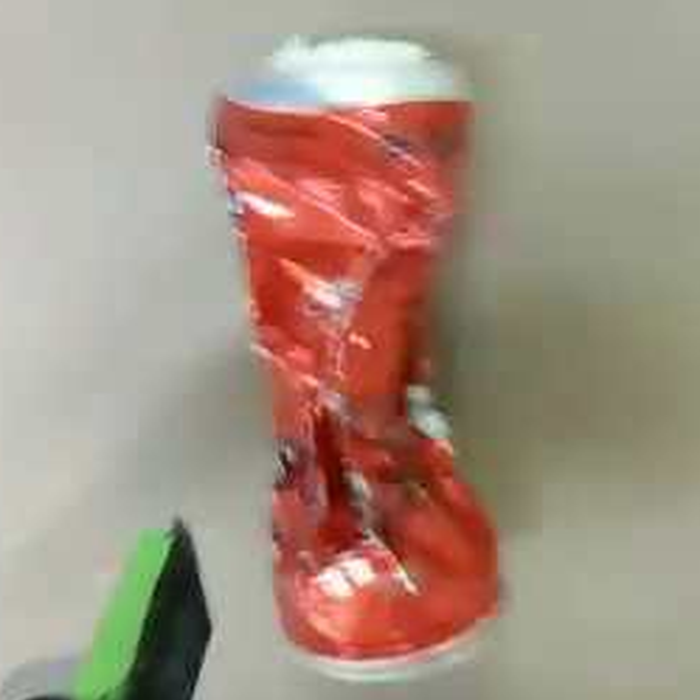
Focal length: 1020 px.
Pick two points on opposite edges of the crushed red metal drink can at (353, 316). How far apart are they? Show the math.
True size ~ 12.6 cm
Edge pixels: (337, 38), (375, 675)
Apparent size = sqrt((375 - 337)**2 + (675 - 38)**2) = 638 px
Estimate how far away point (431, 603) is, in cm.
19.5
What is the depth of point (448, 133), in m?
0.188
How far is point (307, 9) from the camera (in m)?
0.227
